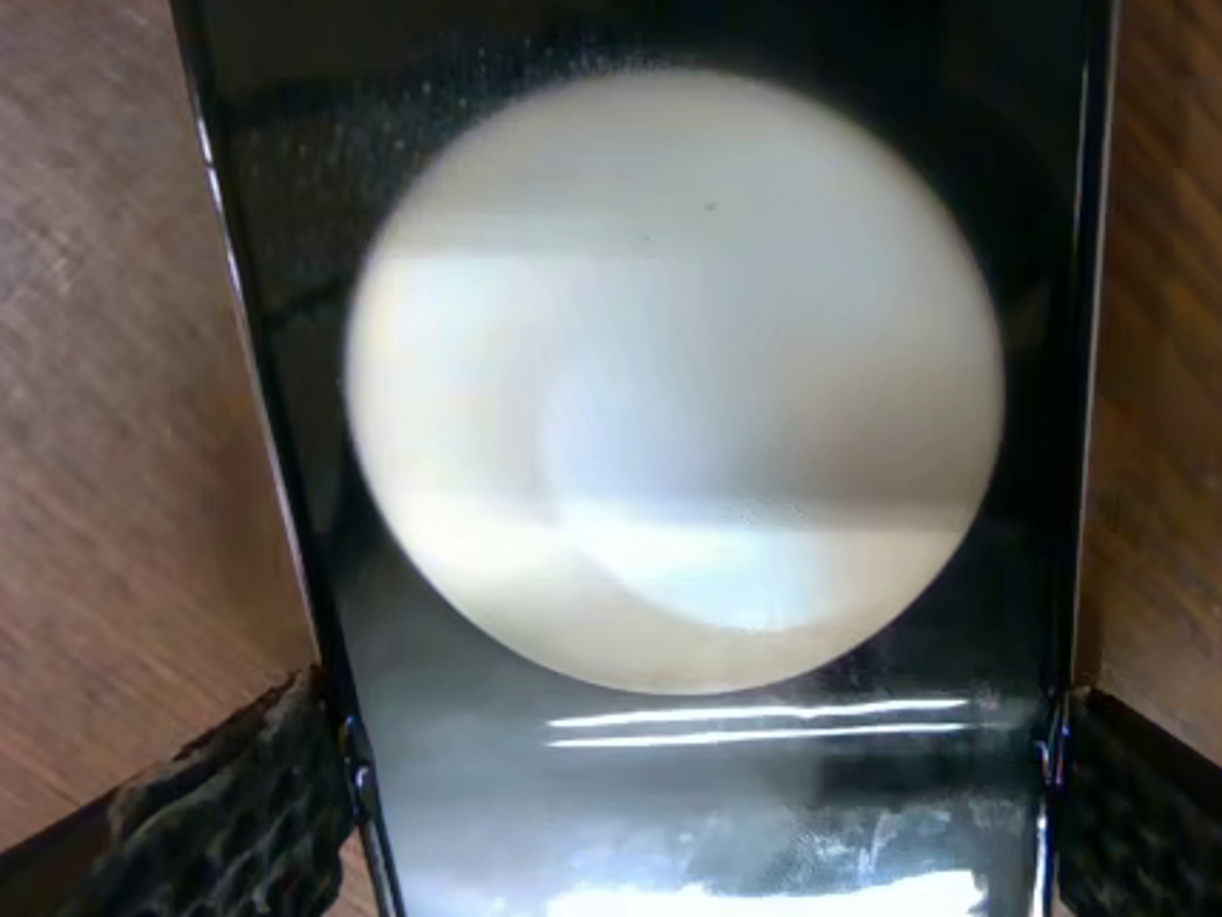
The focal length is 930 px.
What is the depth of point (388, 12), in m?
0.077
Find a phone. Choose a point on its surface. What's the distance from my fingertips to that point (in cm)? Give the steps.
Where the fingertips would meet: at (711, 735), depth: about 9.5 cm
Phone: at (836, 790), depth: about 9.6 cm
Forward = object depth - fingertip depth = 9.6 - 9.5 = 0.1 cm
Right of the fingertips: about 1.3 cm
Down from the fingertips: about 0.6 cm
Distance = sqrt(forward^2 + right^2 + down^2) = sqrt(0.1^2 + 1.3^2 + 0.6^2) = 1.4 cm
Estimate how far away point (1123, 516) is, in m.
0.094
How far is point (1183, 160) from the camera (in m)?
0.084
